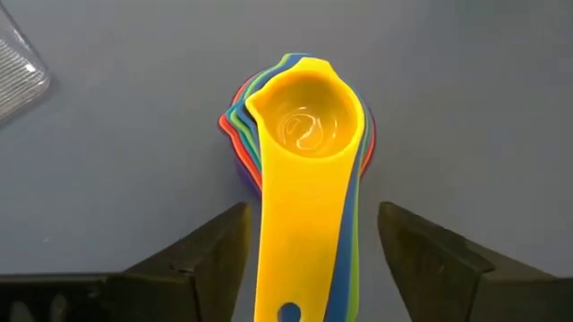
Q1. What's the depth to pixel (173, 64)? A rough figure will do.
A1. 22cm or so.

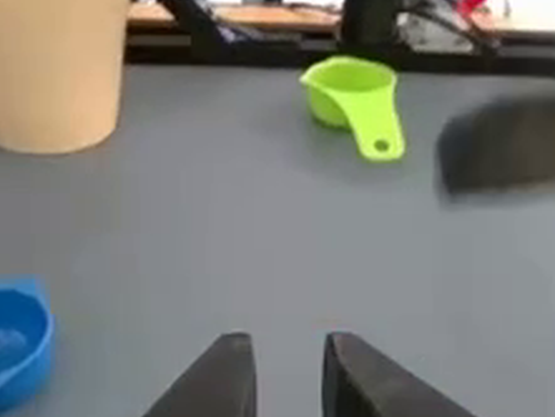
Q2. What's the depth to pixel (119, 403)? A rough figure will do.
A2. 36cm or so.

